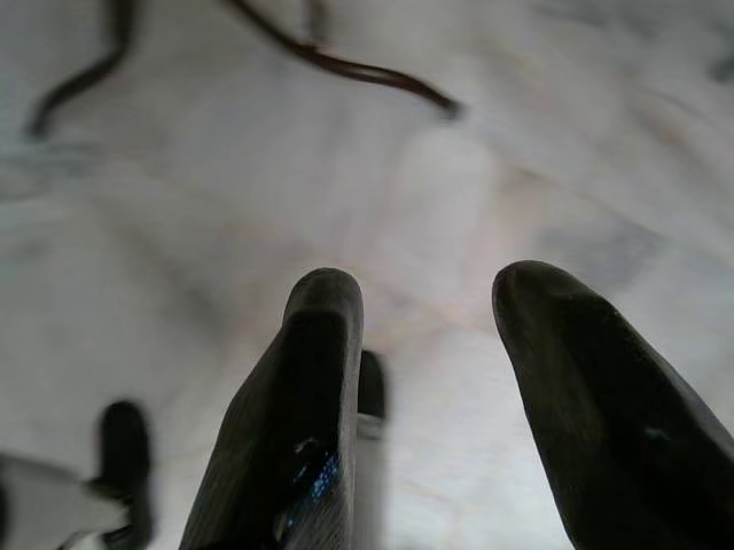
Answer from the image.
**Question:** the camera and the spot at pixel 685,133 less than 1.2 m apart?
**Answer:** yes

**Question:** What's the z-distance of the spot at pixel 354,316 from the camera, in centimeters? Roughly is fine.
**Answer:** It's about 9 cm away.

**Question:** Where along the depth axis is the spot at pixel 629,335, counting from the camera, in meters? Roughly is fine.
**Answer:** Maybe 0.07 m.

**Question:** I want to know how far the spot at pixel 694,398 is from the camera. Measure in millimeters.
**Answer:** The camera is 61 mm from the spot at pixel 694,398.

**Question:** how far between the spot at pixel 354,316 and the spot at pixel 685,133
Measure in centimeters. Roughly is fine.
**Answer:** ~87 cm

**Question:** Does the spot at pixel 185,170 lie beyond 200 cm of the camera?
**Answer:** no

